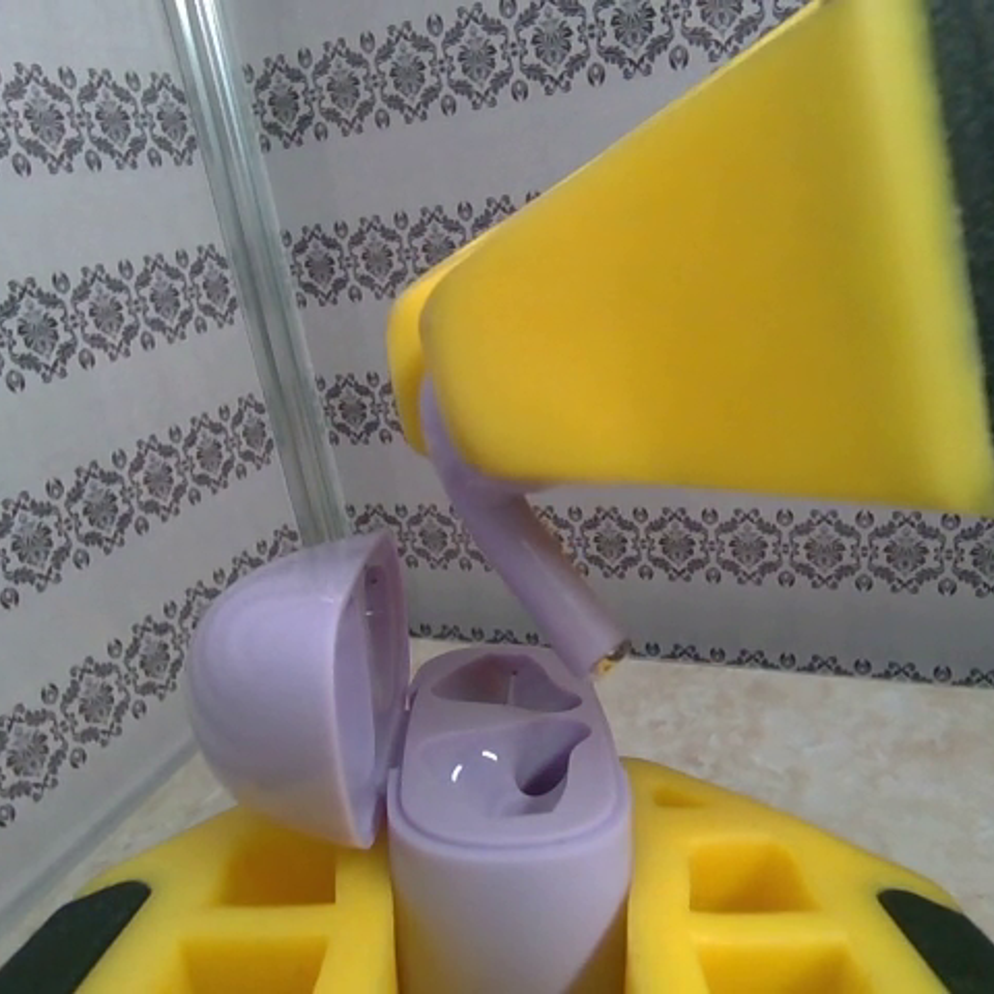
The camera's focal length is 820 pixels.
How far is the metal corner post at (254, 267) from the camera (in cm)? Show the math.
True size ≈ 4.6 cm
Opposite edges: (234, 273), (284, 261)
Size in the image = √((284 − 234)² + (273 − 261)²) = 51 px
Distance from the camera = focal length × true size / size in the image = 820 × 4.6 / 51 = 74.0 cm
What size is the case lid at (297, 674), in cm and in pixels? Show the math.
True size ≈ 2.4 cm
Opposite edges: (283, 822), (310, 550)
Size in the image = √((310 − 283)² + (822 − 550)²) = 273 px
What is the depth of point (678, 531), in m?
0.69
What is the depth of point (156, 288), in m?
0.65
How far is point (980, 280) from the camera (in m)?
0.05
